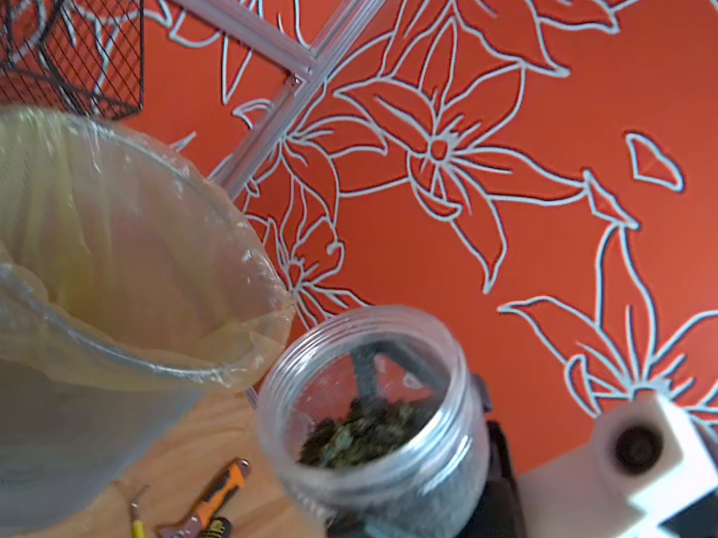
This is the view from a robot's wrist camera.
What's the straight distance from the surface at <627, 212> over to the surface at <620, 422>?
Options: 36 in | 20 in
20 in
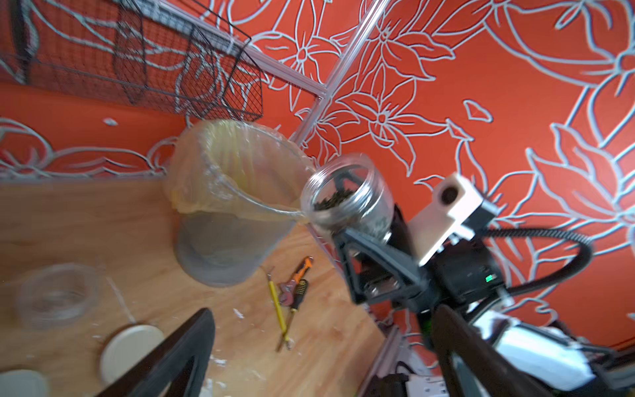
What's the straight distance from the squat jar seen at <56, 295> over to the bin seen at <219, 247>?
Options: 45 in | 99 in | 10 in | 21 in
10 in
